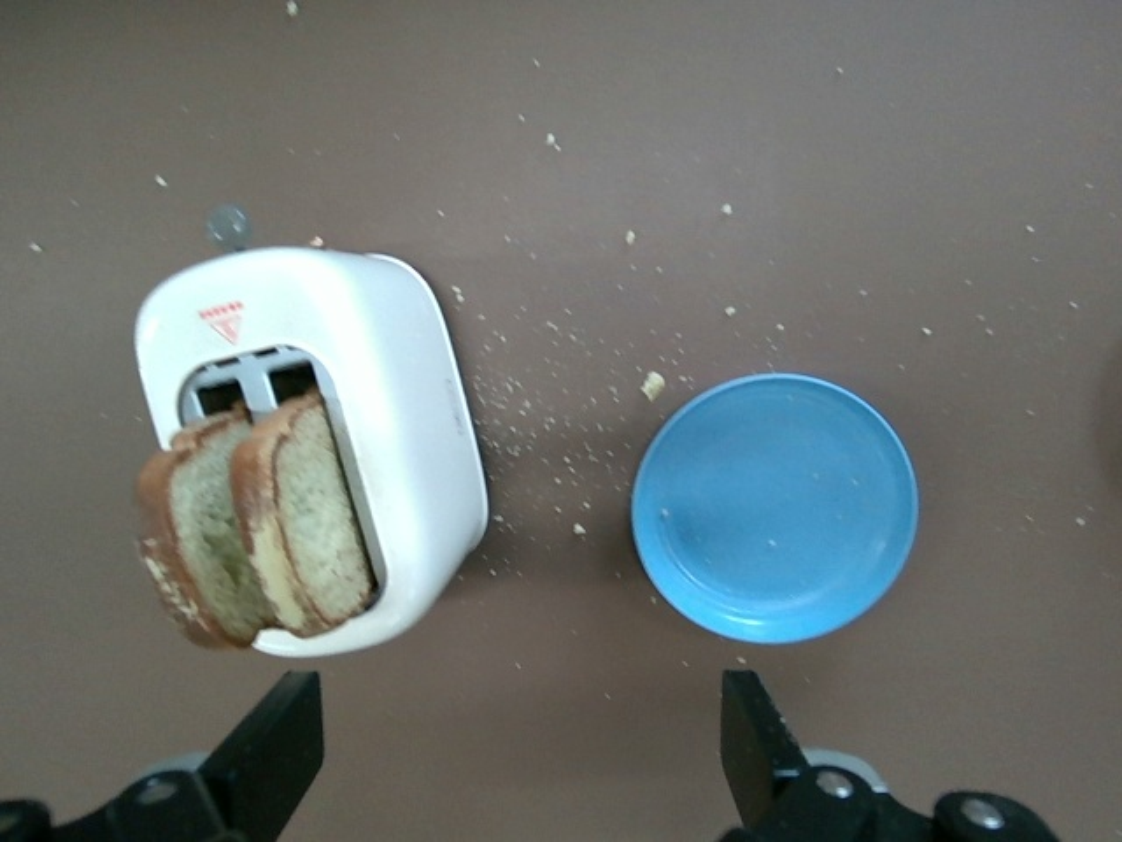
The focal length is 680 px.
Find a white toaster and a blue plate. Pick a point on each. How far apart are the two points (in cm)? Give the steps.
White toaster: pixel (258, 325), depth ≈ 34.1 cm
Blue plate: pixel (777, 499), depth ≈ 49.5 cm
Difference in the image plane ≈ 32.6 cm
Depth difference = 49.5 - 34.1 = 15.4 cm
Straight-line distance = sqrt(difference in the image plane^2 + depth difference^2) = sqrt(32.6^2 + 15.4^2) = 36.1 cm
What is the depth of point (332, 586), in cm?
32.4
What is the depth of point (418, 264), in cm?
48.9
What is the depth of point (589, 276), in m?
0.482
